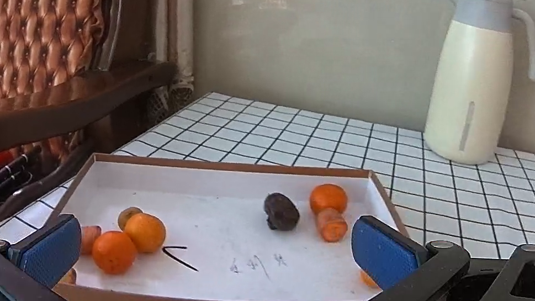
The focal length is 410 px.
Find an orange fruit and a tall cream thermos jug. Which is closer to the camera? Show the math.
Orange fruit: pixel (115, 252), depth ≈ 34.1 cm
Tall cream thermos jug: pixel (473, 73), depth ≈ 52.1 cm
Compare the depths: 34.1 < 52.1
Closer to the camera: orange fruit
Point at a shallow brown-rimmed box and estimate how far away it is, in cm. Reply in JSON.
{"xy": [204, 182], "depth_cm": 46.7}
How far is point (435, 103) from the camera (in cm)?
59.0
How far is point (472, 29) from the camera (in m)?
0.512
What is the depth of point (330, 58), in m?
0.751
